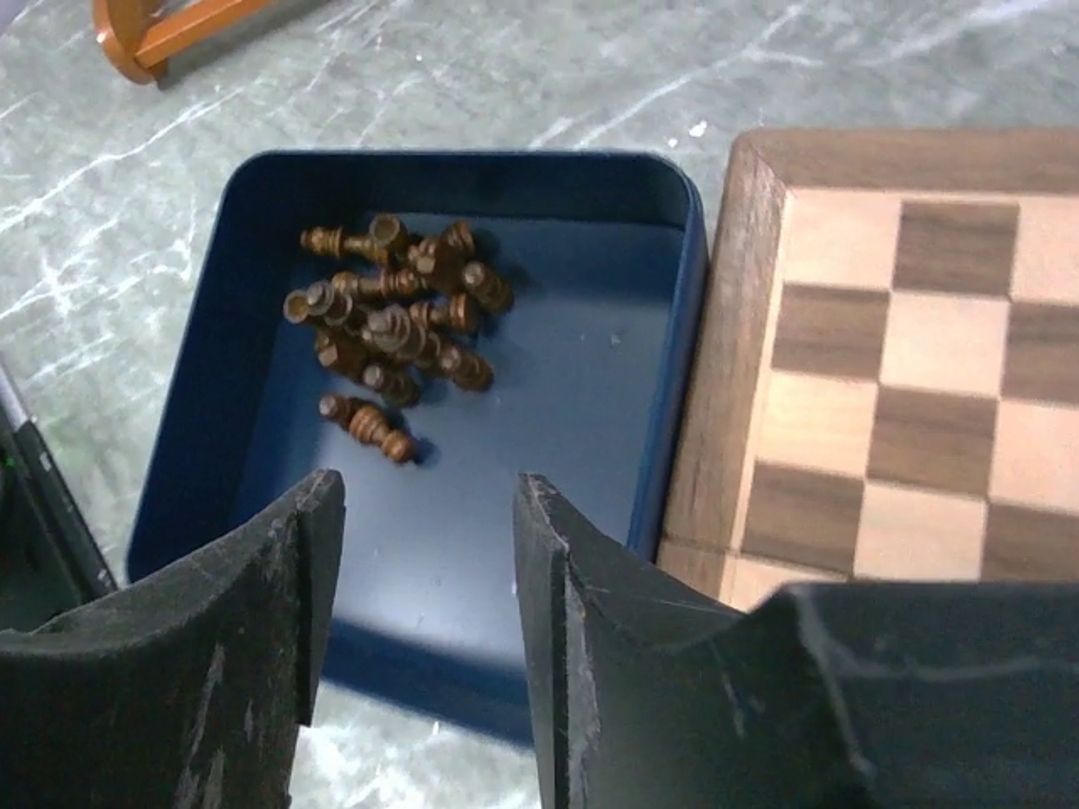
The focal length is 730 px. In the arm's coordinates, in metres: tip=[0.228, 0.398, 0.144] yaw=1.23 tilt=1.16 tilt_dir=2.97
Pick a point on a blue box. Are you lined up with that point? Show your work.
Blue box: pixel (233, 336)
Spot straight below the gripper: (573, 539)
Error right in the image ≈ -0.133 m
Error up in the image ≈ 0.084 m
Image right, in the arm's axes = (cos(yaw), sin(yaw)) = (cos(1.23), sin(1.23)) = (0.334, 0.942)
Image up, in the arm's axes = (-sin(yaw), cos(yaw)) = (-0.942, 0.334)
Move = error right · image right + error up · image up = -0.133 · (0.334, 0.942) + 0.084 · (-0.942, 0.334) = (-0.124, -0.097) m
New position = tip + move = (0.228, 0.398) + (-0.124, -0.097) = (0.104, 0.301) m
Length of the move = √((-0.124)² + (-0.097)²) = 0.157 m
Lined up (within 0.02 m)? 0.157 ≥ 0.02, so no
